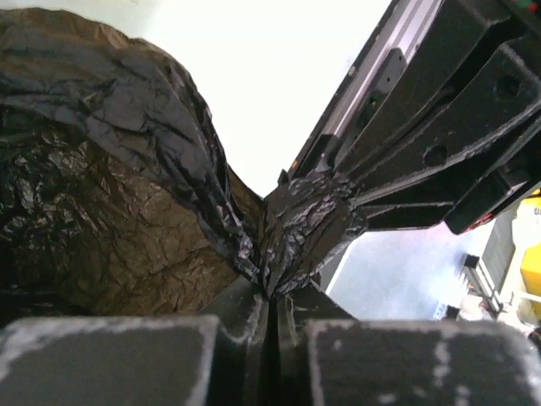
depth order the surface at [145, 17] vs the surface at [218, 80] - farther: The surface at [218, 80].
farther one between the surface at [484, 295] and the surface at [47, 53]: The surface at [484, 295].
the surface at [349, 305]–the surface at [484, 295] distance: 20.7 inches.
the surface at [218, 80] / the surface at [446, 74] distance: 9.4 inches.
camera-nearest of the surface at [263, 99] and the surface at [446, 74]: The surface at [446, 74].
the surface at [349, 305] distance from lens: 20.2 inches.
